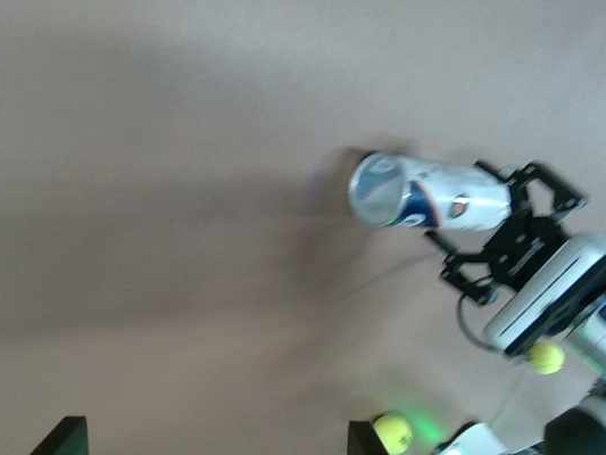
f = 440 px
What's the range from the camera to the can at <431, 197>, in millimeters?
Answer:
461 mm
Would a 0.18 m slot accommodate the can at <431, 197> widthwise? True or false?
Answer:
true
